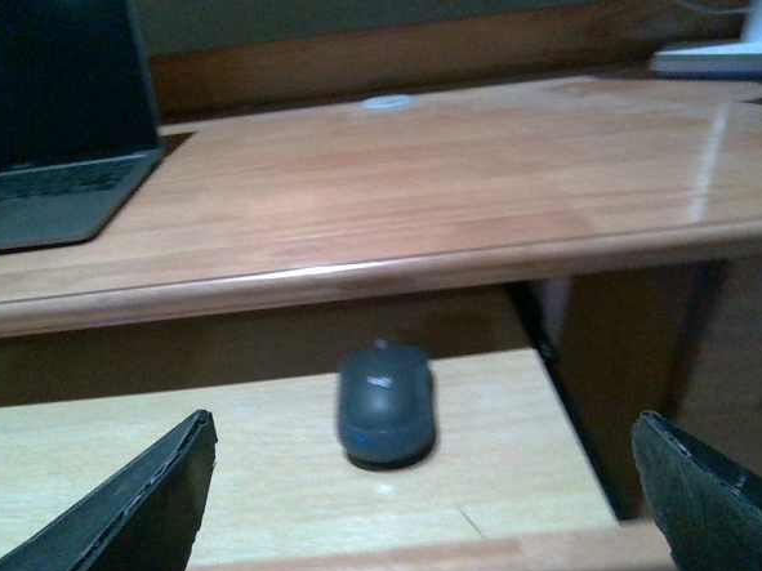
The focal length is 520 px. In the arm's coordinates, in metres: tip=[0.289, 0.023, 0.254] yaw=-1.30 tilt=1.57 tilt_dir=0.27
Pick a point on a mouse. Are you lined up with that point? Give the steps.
Mouse: pixel (384, 405)
Going straight down, the gripper lands: below the picture
Gap right in the picture: about -0.018 m
Gap up in the picture: about 0.137 m
Picture right, in the arm's axes = (cos(yaw), sin(yaw)) = (cos(-1.30), sin(-1.30)) = (0.267, -0.964)
Picture up, in the arm's axes = (-sin(yaw), cos(yaw)) = (0.964, 0.267)
Move = gap right * picture right + gap up * picture up = -0.018 * (0.267, -0.964) + 0.137 * (0.964, 0.267) = (0.127, 0.054) m
Goal = tip + move = (0.289, 0.023) + (0.127, 0.054) = (0.416, 0.077) m
Length of the move = sqrt(0.127^2 + 0.054^2) = 0.138 m
Lined up (within 0.02 m)? 0.138 >= 0.02, so no
